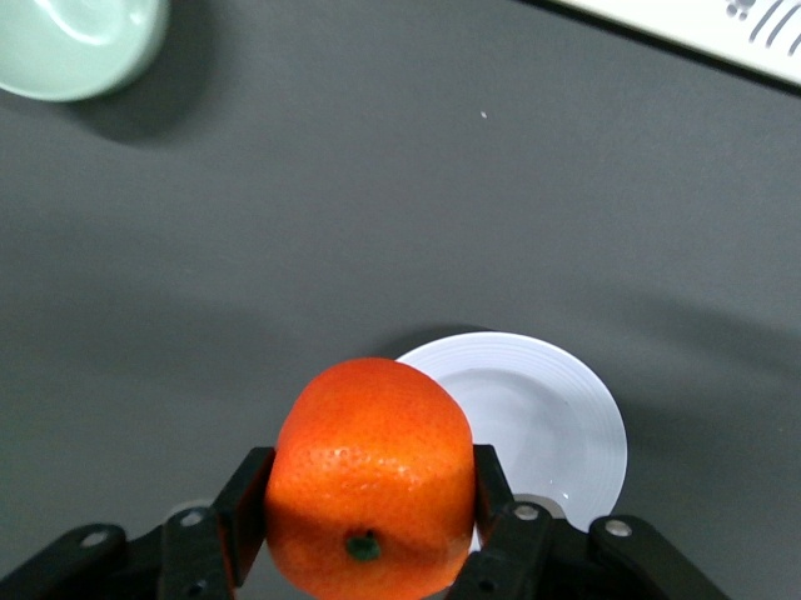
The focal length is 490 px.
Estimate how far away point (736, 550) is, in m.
0.43
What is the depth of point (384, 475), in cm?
12.4
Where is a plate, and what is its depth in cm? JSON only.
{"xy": [532, 400], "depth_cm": 38.0}
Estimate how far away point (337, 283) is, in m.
0.36
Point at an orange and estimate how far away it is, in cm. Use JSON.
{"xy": [371, 493], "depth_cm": 12.3}
